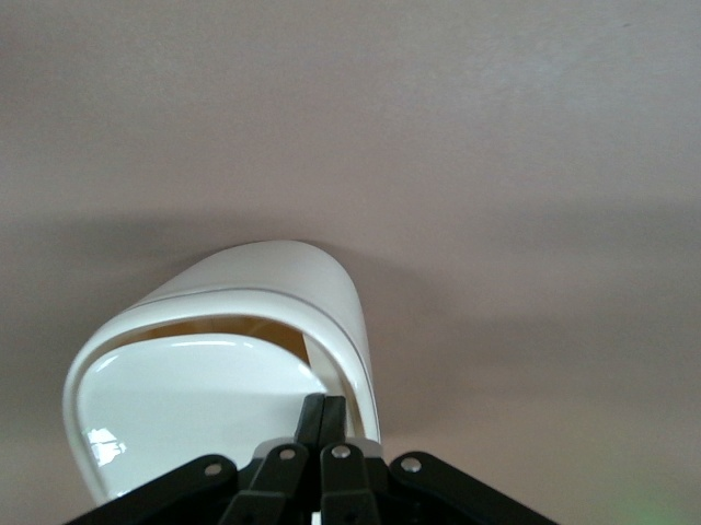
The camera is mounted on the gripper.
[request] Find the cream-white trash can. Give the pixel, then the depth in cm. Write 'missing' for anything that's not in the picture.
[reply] [236, 362], 15.7 cm
